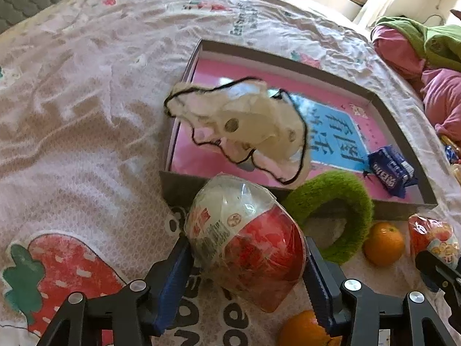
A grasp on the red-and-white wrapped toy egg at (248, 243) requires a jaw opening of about 6.2 cm.
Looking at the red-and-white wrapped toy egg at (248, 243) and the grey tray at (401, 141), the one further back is the grey tray.
